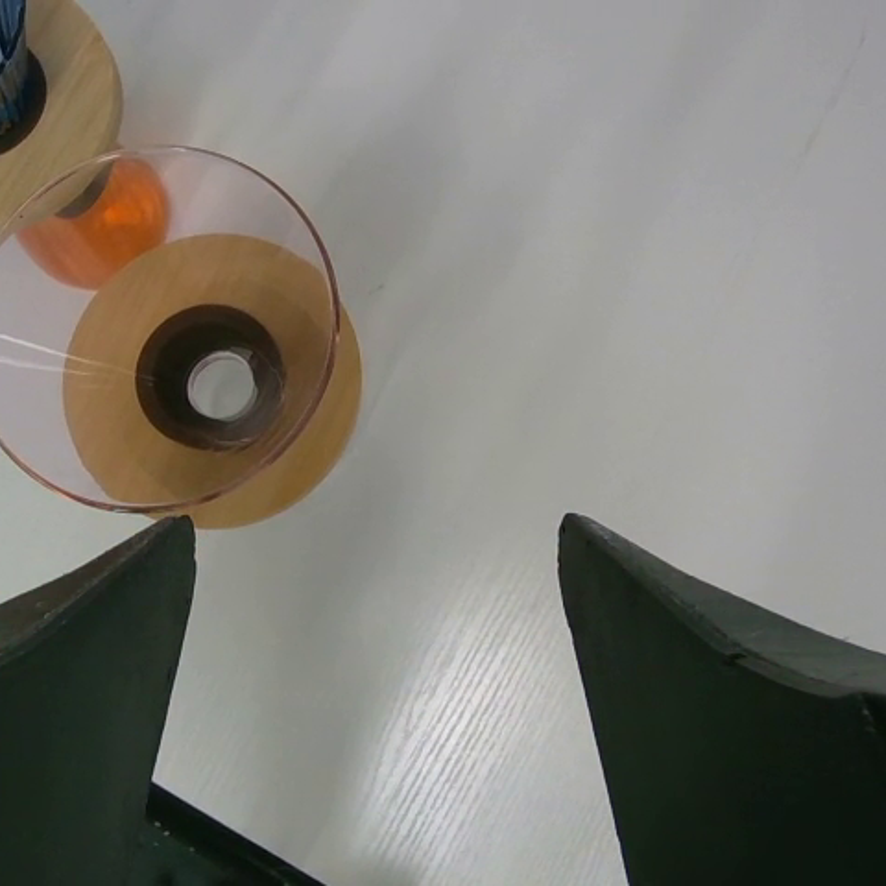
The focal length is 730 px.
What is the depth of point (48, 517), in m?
0.428
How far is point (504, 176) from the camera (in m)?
0.451
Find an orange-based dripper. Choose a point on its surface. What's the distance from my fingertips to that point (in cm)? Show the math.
Where the fingertips would meet: pixel (373, 530), depth ≈ 14.9 cm
Orange-based dripper: pixel (119, 220), depth ≈ 26.0 cm
Ahead = object depth − fingertip depth = 26.0 − 14.9 = 11.1 cm
Right of the fingertips ≈ -9.3 cm
Down from the fingertips ≈ -9.9 cm
Total distance = √(ahead² + right² + down²) = √(11.1² + (-9.3)² + (-9.9)²) = 17.5 cm
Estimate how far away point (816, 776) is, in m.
0.062
